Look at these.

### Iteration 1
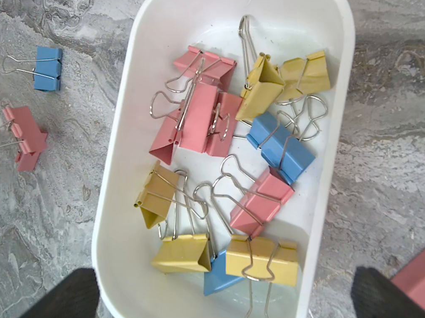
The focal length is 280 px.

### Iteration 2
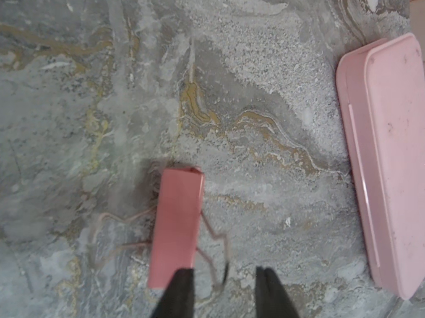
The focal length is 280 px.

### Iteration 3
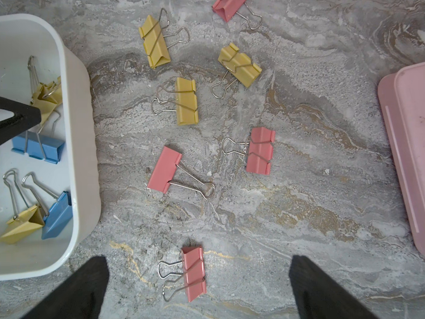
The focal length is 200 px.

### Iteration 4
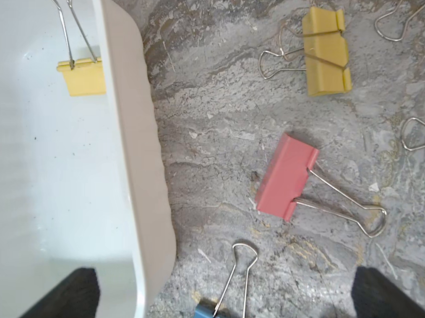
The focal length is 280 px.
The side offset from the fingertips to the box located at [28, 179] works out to 18.0 cm to the left.
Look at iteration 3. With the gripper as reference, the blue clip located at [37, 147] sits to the left.
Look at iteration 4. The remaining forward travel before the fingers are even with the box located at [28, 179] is 14.1 cm.
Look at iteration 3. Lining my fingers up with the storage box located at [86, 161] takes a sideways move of 12.9 cm to the left.
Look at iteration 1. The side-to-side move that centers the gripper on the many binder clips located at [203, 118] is 2.1 cm to the left.
